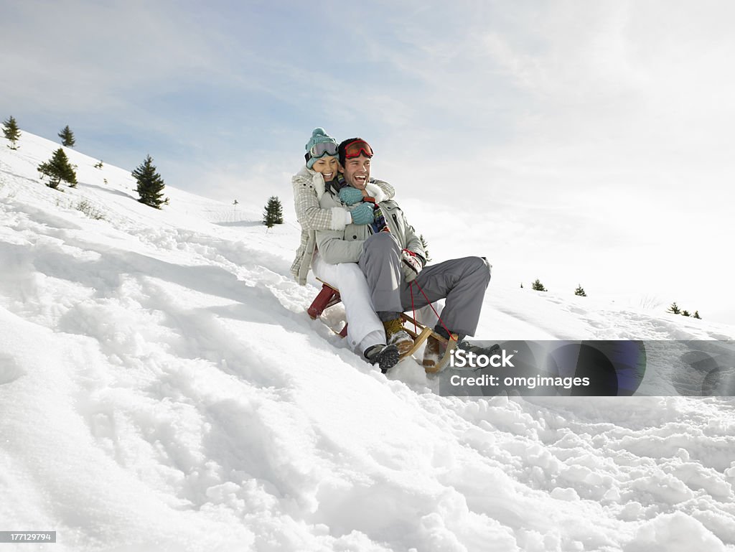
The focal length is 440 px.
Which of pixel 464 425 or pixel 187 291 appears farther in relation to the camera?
pixel 187 291

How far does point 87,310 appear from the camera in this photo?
215cm

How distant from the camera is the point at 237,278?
3605mm

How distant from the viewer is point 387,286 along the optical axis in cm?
296

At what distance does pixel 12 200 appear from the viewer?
3855 millimetres

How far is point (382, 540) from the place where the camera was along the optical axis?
1363 mm

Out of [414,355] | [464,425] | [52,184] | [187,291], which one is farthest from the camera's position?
[52,184]

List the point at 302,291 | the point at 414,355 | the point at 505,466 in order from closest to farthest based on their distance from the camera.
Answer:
the point at 505,466, the point at 414,355, the point at 302,291

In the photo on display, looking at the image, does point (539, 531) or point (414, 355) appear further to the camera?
point (414, 355)

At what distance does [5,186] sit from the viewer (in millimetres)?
4859

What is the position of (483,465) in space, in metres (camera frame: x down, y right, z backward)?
(0.79, 0.49, -1.86)

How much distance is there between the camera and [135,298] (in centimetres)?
250

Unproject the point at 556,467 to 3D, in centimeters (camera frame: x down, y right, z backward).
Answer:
(88, 87, -204)

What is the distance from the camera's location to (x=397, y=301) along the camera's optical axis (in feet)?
9.74

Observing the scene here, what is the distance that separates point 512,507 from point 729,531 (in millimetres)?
788

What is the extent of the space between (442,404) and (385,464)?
3.42ft

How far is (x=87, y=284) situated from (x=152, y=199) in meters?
16.3

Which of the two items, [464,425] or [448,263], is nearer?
[464,425]

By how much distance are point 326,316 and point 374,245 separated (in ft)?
3.33

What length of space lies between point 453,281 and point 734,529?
2000 millimetres

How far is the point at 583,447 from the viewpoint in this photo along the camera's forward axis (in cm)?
232

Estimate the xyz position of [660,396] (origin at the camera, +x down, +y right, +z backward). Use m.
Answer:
(0.77, 1.88, -2.85)

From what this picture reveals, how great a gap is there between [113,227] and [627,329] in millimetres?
5916
